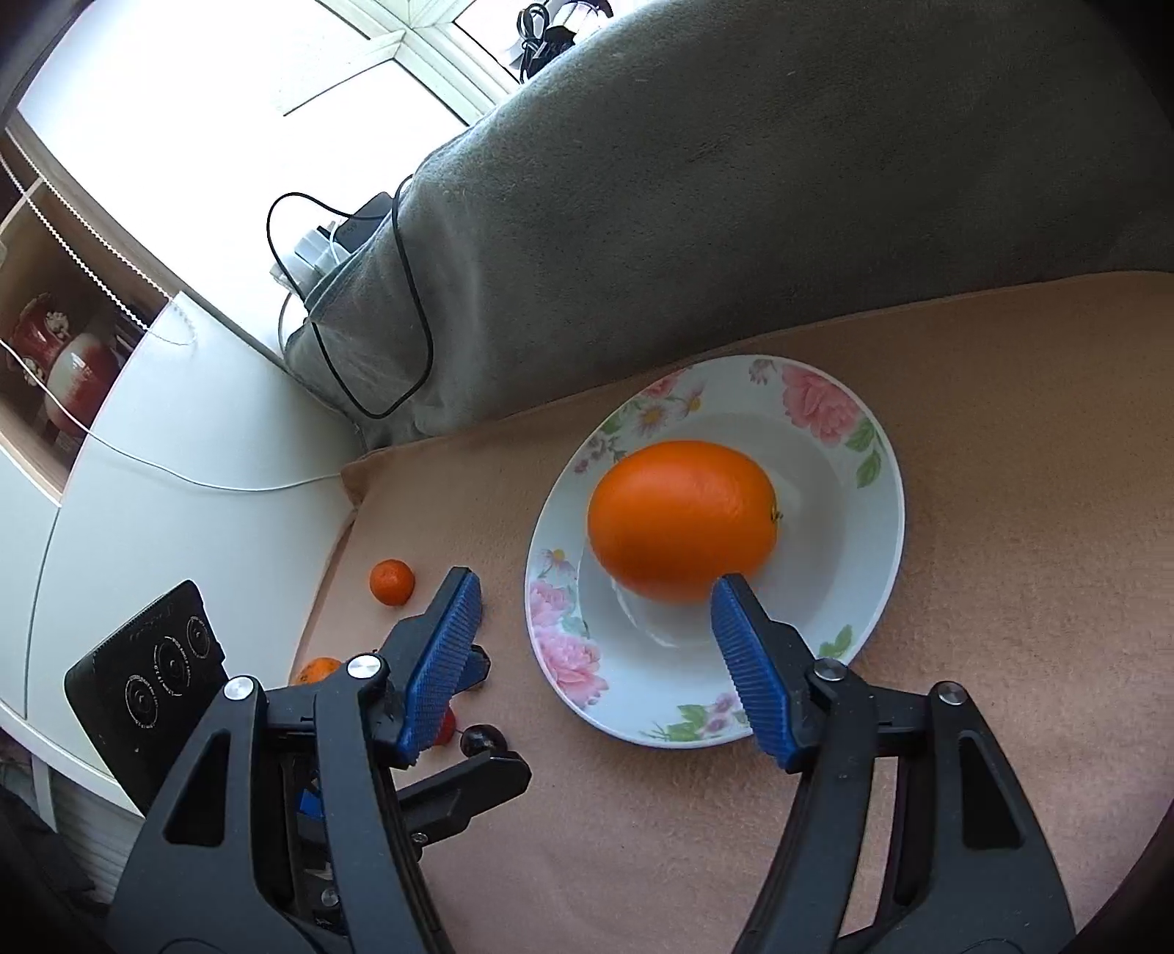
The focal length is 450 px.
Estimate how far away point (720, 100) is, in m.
0.122
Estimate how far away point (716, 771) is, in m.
0.143
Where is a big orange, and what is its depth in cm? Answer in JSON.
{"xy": [679, 514], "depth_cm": 15.2}
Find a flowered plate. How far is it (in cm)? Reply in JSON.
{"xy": [637, 667], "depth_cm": 18.0}
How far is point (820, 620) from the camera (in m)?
0.136
